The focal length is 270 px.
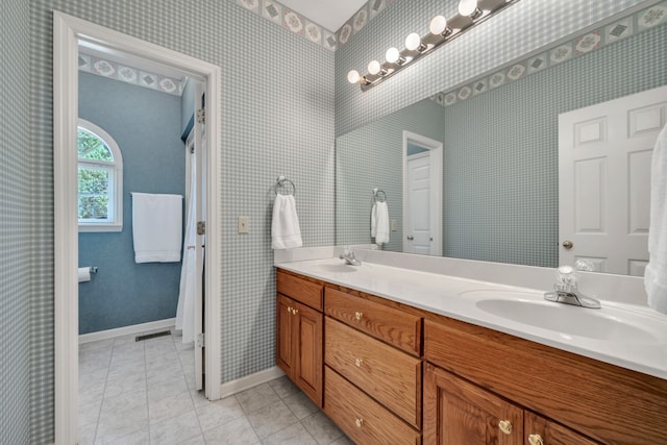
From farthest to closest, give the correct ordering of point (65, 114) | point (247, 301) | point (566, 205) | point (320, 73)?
point (320, 73)
point (247, 301)
point (65, 114)
point (566, 205)

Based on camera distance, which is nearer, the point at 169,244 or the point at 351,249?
the point at 351,249

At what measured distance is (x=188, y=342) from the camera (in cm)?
235

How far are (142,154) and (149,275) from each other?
4.02ft

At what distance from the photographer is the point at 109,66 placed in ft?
8.46

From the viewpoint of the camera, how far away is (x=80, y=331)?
243cm

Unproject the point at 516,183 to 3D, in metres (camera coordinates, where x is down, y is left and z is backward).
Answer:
(-0.17, -0.79, -1.18)

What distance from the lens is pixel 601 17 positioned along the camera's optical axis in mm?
959

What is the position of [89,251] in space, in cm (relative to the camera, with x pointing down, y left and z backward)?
(27, 225, -251)

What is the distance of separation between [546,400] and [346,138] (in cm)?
185

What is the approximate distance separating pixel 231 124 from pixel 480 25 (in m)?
1.42

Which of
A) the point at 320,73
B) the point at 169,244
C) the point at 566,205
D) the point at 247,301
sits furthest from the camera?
the point at 169,244

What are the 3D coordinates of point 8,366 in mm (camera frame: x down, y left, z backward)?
(492, 1110, -932)

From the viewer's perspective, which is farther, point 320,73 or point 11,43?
point 320,73

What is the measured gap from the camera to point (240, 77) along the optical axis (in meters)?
1.71

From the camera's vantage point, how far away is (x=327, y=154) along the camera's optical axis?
84.3 inches

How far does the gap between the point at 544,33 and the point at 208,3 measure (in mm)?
1729

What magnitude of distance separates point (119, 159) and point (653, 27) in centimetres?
357

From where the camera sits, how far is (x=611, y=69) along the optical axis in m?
0.94

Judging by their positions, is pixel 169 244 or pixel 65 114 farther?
pixel 169 244

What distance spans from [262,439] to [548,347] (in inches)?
52.2

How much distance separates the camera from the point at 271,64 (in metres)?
1.84

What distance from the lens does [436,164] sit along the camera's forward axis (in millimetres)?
1495
